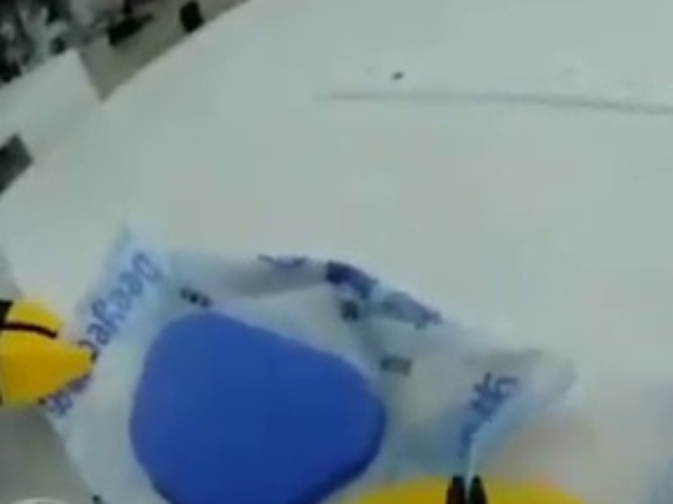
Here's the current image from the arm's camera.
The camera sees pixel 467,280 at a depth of 18.3 centimeters.
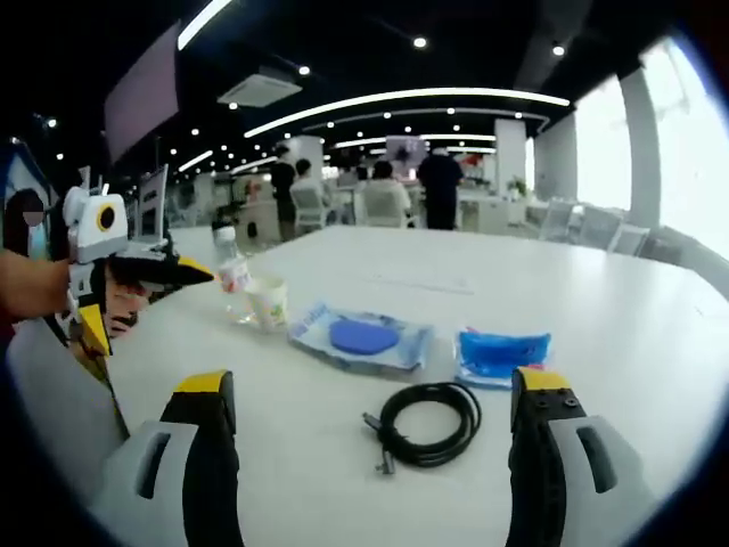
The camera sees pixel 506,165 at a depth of 442.8 centimeters.
